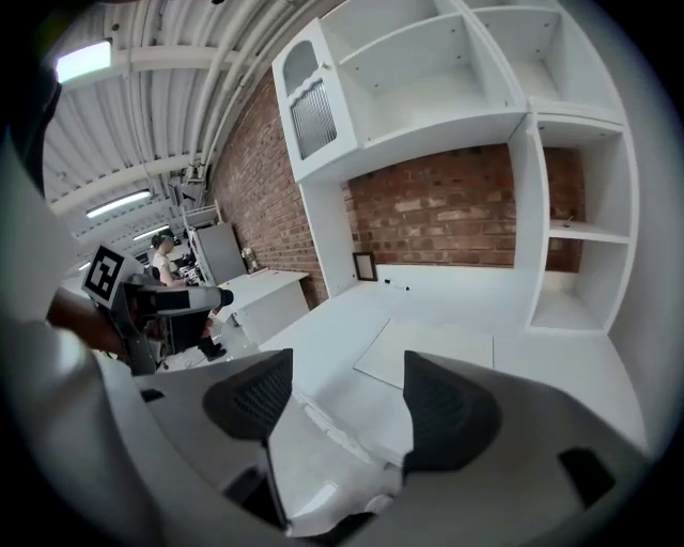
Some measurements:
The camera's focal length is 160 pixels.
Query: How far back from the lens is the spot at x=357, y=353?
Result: about 404 millimetres
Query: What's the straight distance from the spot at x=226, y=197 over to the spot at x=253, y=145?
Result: about 1359 millimetres
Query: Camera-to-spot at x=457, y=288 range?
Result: about 559 millimetres
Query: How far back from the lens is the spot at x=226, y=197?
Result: about 2114 millimetres
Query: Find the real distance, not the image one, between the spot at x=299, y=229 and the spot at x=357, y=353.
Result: about 1055 millimetres
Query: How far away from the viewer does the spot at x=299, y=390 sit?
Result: about 323 millimetres
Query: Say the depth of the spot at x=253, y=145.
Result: about 1209 millimetres
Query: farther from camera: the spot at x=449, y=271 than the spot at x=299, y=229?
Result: no
